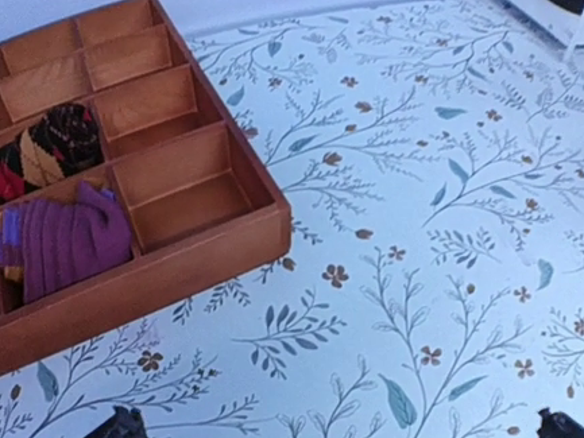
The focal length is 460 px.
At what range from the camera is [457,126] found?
15.24 inches

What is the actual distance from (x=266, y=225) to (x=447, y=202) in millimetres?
146

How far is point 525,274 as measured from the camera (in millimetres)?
293

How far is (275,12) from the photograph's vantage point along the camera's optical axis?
53.7 centimetres

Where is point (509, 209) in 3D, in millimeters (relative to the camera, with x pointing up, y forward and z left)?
(7, 328, -168)

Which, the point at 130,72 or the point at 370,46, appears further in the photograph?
the point at 370,46

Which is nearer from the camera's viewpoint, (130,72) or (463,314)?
(463,314)

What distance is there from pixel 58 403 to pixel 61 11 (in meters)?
0.395

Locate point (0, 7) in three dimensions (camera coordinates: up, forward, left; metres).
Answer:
(0.217, 0.384, 0.311)

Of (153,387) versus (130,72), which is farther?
(130,72)

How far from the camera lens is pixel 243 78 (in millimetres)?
425

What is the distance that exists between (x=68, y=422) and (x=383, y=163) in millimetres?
289

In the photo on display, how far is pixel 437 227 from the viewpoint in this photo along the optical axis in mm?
318

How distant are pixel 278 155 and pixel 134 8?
0.830 feet

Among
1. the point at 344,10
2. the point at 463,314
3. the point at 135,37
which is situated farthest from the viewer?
the point at 344,10

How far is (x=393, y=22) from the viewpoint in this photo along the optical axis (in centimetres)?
50.4

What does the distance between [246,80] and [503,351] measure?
32.3 centimetres

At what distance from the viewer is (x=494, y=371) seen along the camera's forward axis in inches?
9.85

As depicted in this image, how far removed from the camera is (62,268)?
238mm

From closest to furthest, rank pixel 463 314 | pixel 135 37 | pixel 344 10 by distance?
pixel 463 314 < pixel 135 37 < pixel 344 10

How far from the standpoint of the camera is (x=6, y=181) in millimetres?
277

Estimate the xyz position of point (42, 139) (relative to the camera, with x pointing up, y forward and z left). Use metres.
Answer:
(0.051, 0.269, 0.164)

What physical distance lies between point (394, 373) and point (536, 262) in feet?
0.454
